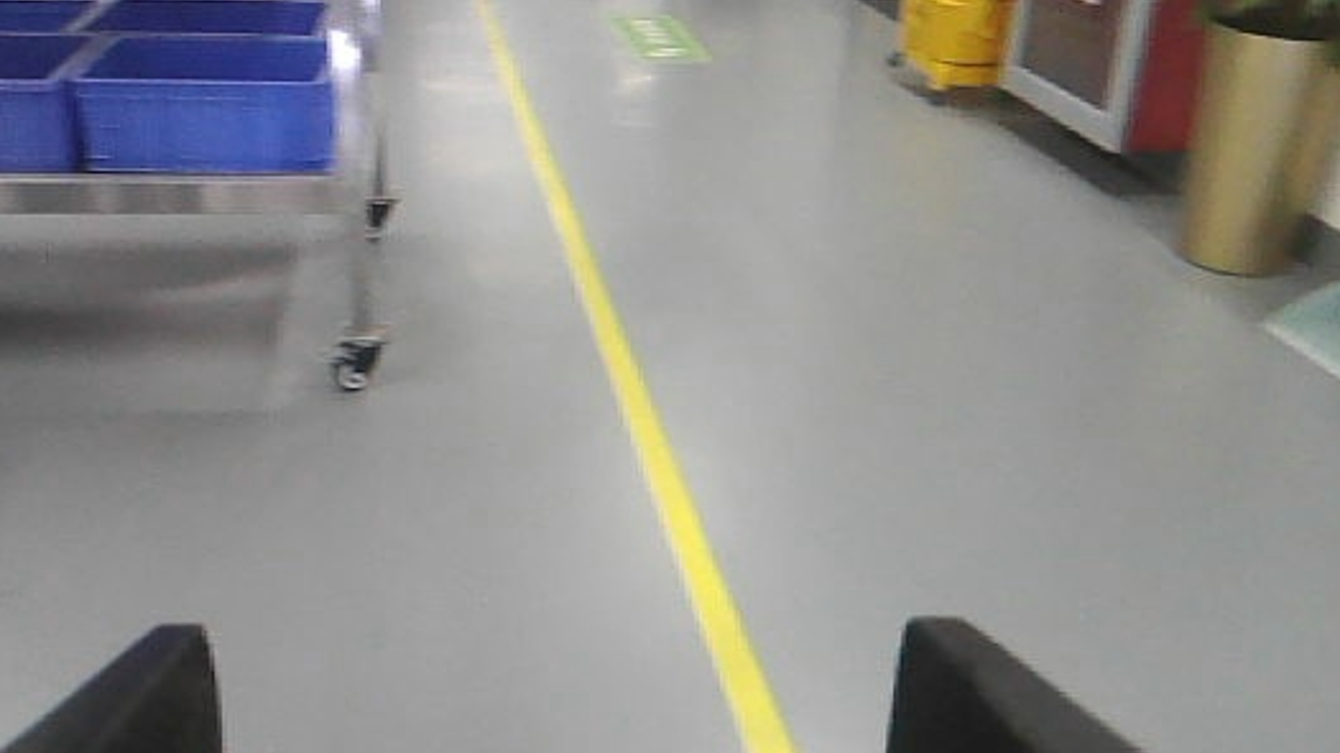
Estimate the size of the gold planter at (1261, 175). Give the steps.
Physical size ~ 51.0 cm
Edges: (1243, 273), (1286, 42)
Apparent size = sqrt((1286 - 1243)**2 + (273 - 42)**2) = 235 px
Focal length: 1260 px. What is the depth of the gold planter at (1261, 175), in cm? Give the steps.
Depth = focal length * physical size / apparent size = 1260 * 51.0 / 235 = 273.4 cm
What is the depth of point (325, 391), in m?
2.23
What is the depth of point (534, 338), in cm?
244.9
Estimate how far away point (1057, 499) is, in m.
2.02
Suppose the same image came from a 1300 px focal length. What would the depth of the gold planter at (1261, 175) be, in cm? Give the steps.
Depth = focal length * physical size / apparent size = 1300 * 51.0 / 235 = 282.1 cm
